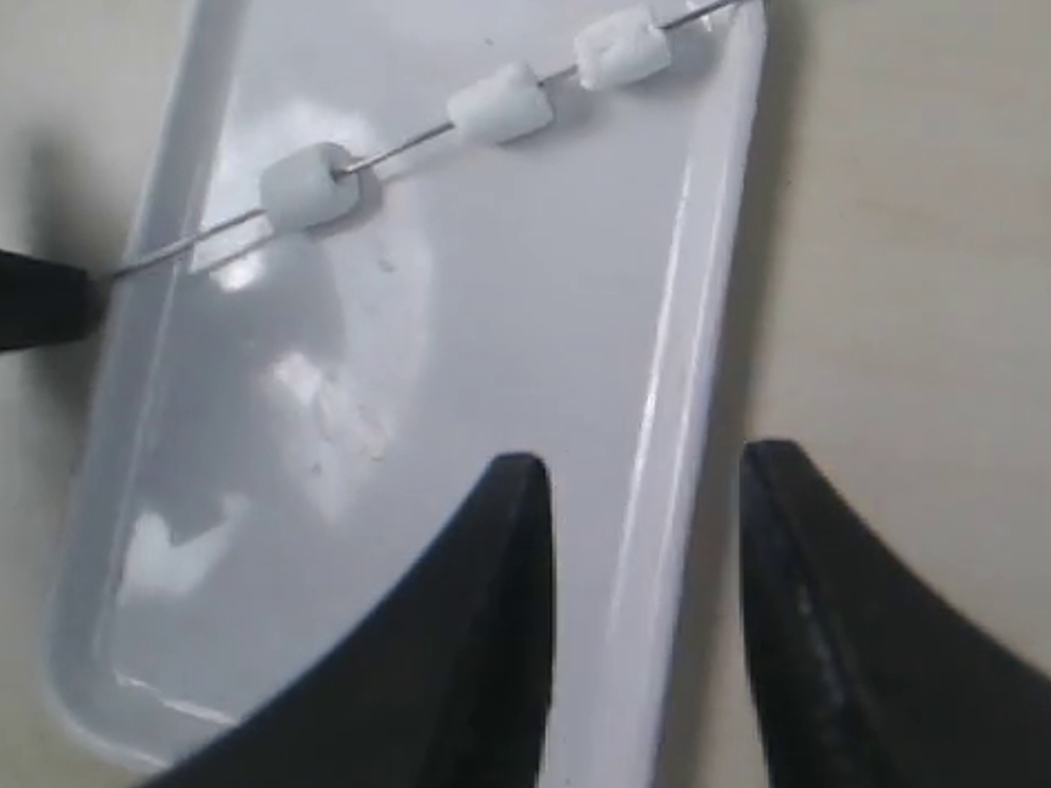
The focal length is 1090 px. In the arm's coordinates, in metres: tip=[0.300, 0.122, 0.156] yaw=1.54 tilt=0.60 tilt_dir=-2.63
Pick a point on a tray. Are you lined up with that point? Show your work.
Tray: at (308, 392)
Where the gripper would land, going straight down: (849, 464)
Gap right in the image ≈ -0.161 m
Gap up in the image ≈ 0.016 m
Image right, in the arm's axes = (cos(yaw), sin(yaw)) = (cos(1.54), sin(1.54)) = (0.031, 1.000)
Image up, in the arm's axes = (-sin(yaw), cos(yaw)) = (-1.000, 0.031)
Move = gap right × image right + gap up × image up = -0.161 × (0.031, 1.000) + 0.016 × (-1.000, 0.031) = (-0.021, -0.161) m
Goal = tip + move = (0.300, 0.122) + (-0.021, -0.161) = (0.279, -0.039) m
Length of the move = √((-0.021)² + (-0.161)²) = 0.162 m
Lined up (within 0.02 m)? 0.162 ≥ 0.02, so no
